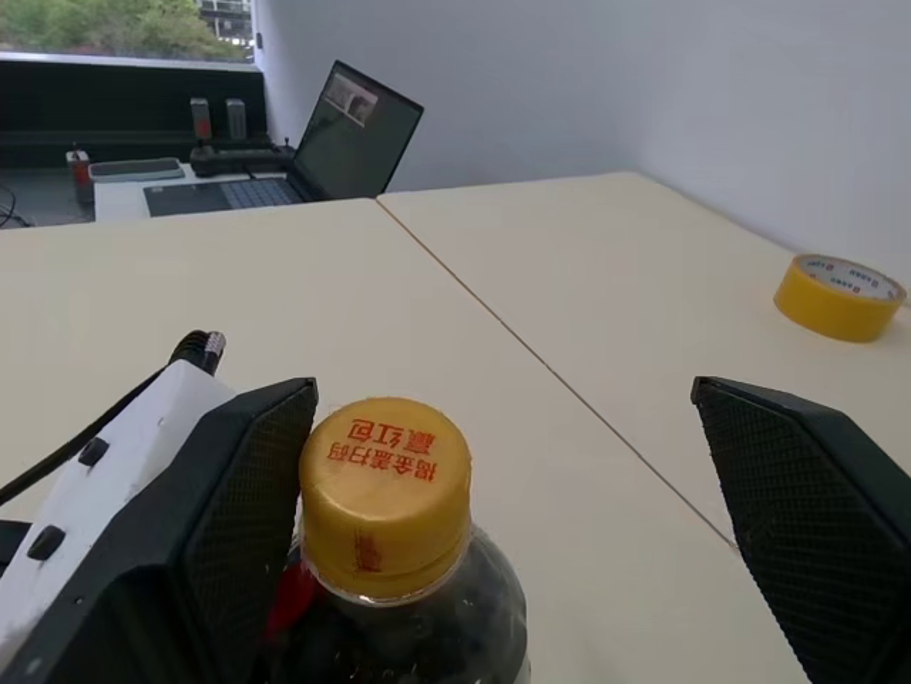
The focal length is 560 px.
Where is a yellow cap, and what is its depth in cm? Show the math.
Location: (387, 462)
Edges: (385, 398), (385, 600)
Size in pixels = 600 - 398 = 202 px
Real size: about 3.3 cm
Distance from the camera = focal length * real size / size in pixels = 560 * 3.3 / 202 = 9.1 cm
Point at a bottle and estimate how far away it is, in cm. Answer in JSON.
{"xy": [419, 602], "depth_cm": 9.2}
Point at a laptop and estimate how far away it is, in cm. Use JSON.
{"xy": [362, 124], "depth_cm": 91.7}
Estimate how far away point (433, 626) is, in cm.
9.4
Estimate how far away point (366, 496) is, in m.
0.083
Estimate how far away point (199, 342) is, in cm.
13.5
